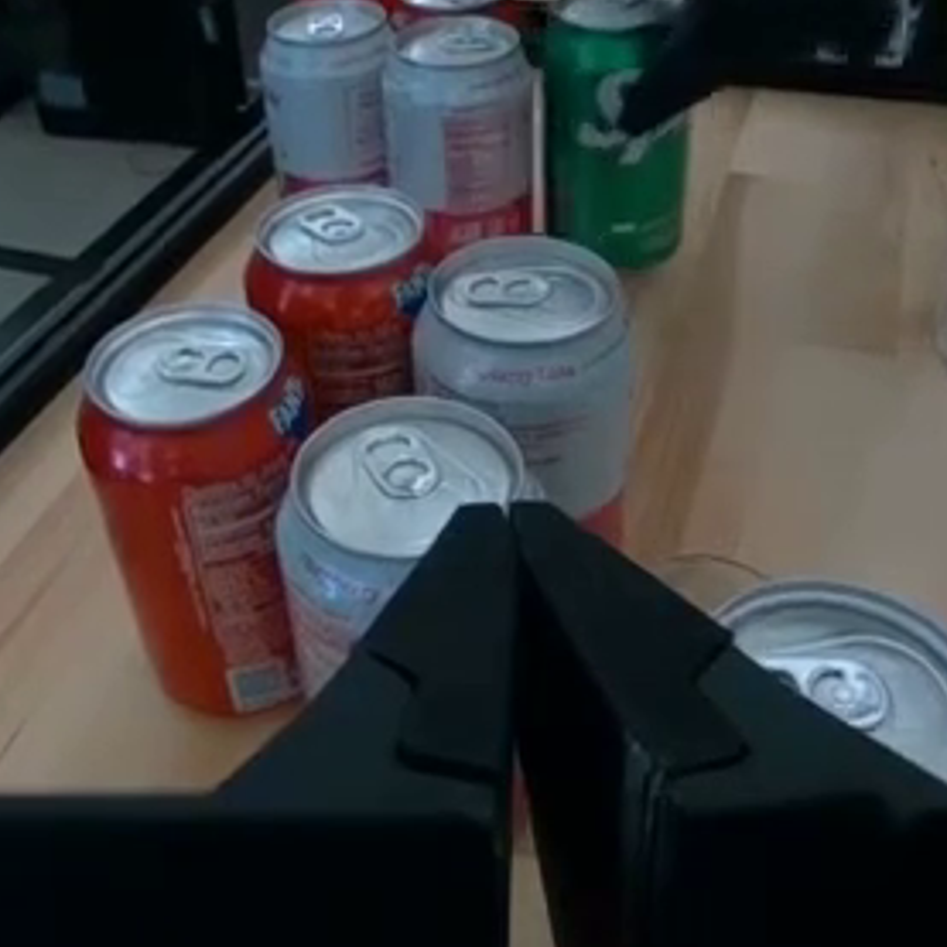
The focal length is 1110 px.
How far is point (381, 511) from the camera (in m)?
0.253
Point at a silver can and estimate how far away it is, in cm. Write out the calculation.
Position in the image: (408, 459)
Edges: (287, 589), (472, 411)
Apparent size = √((472 - 287)² + (589 - 411)²) = 257 px
Physical size ≈ 6.2 cm
Depth = focal length · physical size / apparent size = 1110 · 6.2 / 257 = 26.8 cm
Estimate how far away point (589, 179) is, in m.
0.505
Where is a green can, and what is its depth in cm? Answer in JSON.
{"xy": [613, 179], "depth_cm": 50.2}
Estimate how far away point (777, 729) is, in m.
0.062
